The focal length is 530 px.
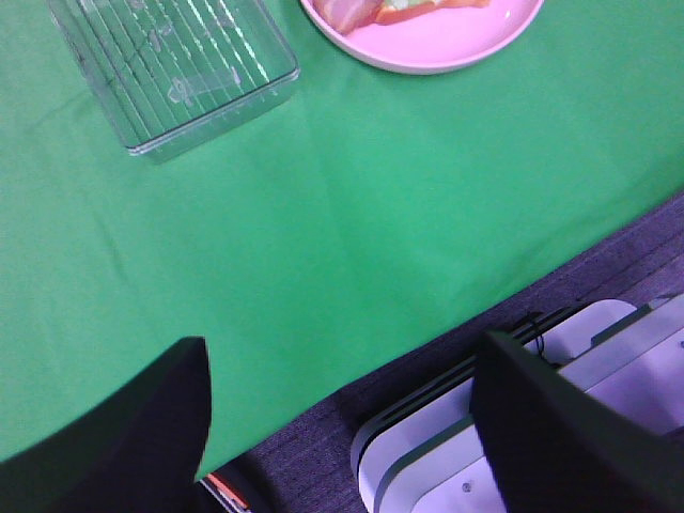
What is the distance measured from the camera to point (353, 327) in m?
0.39

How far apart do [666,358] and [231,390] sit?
52.1 centimetres

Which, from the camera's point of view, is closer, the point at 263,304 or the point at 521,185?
the point at 263,304

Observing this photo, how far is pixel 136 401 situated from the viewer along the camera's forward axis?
8.8 centimetres

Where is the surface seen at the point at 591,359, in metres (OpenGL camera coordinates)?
(0.304, -0.153, -0.643)

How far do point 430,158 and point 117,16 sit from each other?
27.0cm

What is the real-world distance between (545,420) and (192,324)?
327 millimetres

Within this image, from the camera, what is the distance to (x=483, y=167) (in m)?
0.42

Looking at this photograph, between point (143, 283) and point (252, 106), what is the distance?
0.497ft

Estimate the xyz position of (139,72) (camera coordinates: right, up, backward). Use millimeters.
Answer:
(-155, 124, -410)

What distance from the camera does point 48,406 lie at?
0.36 m

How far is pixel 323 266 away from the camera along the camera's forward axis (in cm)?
39.4

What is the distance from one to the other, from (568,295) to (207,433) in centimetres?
120.6

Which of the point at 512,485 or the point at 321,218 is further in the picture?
the point at 321,218

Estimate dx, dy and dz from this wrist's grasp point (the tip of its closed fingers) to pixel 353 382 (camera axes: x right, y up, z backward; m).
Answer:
(0.010, -0.076, -0.262)

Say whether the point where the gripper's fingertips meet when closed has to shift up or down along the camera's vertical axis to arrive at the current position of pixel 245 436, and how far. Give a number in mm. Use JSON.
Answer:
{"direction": "down", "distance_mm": 110}

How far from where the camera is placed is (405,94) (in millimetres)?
424

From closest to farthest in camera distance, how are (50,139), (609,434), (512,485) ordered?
(609,434), (512,485), (50,139)

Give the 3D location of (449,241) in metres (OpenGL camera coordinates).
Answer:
(0.084, -0.006, -0.405)

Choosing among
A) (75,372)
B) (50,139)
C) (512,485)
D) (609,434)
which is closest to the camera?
(609,434)

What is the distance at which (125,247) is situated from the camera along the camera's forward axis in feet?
1.27

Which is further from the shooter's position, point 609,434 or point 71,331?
point 71,331

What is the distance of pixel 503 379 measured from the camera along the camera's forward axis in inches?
4.02

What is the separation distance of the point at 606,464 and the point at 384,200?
34.3 cm

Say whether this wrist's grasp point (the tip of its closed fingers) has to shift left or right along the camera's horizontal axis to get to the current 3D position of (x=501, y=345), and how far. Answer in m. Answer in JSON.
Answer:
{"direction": "right", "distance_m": 0.033}

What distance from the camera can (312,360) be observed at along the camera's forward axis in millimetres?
381

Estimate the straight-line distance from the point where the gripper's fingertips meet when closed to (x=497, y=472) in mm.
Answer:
38
